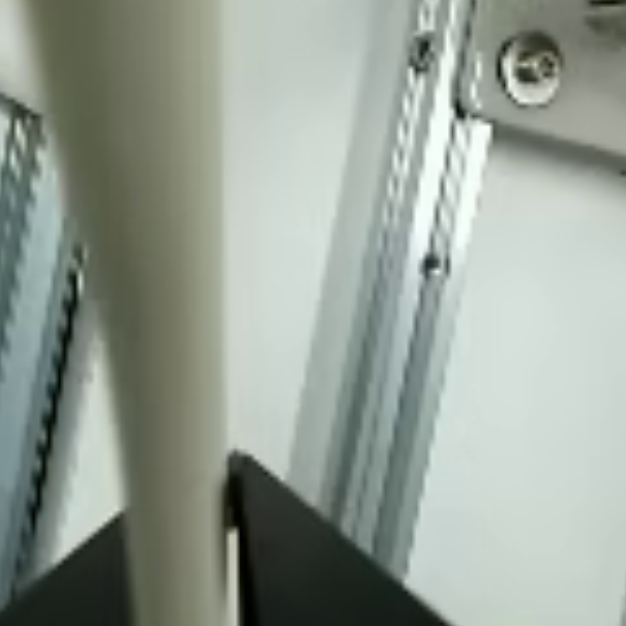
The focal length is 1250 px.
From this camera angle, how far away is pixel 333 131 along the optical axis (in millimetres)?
334

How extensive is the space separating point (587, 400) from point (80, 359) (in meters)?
0.17

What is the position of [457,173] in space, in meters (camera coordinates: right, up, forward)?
(0.039, 0.038, 0.344)

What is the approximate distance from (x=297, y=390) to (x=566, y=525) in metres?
0.11

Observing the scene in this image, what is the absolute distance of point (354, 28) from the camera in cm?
33.4

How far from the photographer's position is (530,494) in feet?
1.26

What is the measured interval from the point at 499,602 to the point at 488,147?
13.8 cm

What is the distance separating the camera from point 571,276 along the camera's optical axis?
383mm

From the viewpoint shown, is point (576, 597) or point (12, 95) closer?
point (12, 95)

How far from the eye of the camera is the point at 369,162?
34.1cm

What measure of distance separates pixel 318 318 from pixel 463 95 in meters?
0.07

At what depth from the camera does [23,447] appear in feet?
1.00

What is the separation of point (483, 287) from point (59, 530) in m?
0.14

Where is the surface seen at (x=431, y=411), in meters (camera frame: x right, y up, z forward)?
(0.033, -0.028, 0.354)

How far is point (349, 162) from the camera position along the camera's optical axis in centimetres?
33.8

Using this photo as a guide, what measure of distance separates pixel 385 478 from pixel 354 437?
1.5cm

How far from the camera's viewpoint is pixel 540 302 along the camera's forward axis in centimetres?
37.8

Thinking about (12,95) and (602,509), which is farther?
(602,509)

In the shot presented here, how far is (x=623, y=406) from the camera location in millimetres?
400

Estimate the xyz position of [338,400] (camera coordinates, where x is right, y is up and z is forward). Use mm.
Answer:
(7, -24, 345)
